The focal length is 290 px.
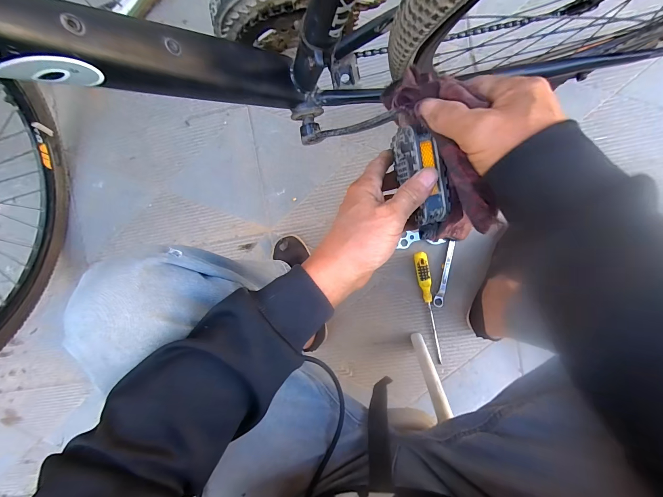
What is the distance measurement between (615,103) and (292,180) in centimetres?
67.4

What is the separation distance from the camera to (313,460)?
1.049 feet

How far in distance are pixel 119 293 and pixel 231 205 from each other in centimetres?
48.7

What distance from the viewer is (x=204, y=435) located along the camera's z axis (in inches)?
7.84

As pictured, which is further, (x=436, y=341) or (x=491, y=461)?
(x=436, y=341)

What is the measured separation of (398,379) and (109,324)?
1.961ft

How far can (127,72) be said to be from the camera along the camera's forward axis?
0.711ft

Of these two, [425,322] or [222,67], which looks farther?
[425,322]

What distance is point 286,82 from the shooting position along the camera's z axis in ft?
1.093

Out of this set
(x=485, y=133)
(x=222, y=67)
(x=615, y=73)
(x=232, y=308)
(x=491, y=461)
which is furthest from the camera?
(x=615, y=73)

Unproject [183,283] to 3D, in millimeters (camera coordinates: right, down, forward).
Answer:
(-135, 32, 264)

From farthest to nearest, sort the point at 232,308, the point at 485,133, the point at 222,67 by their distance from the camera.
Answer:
1. the point at 222,67
2. the point at 232,308
3. the point at 485,133

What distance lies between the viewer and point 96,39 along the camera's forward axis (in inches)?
7.54

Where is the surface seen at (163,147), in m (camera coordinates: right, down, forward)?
(-0.401, -0.242, 0.695)

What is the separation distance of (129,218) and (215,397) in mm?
705

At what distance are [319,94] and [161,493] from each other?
0.410 m

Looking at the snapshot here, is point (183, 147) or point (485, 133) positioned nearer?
point (485, 133)

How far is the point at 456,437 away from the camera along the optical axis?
1.088 ft

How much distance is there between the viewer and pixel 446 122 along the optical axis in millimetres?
214

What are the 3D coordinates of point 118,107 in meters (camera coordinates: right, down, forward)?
(-0.495, -0.327, 0.675)

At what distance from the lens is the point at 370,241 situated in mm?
226

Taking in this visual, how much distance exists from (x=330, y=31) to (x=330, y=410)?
0.388 m

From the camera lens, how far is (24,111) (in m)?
0.569
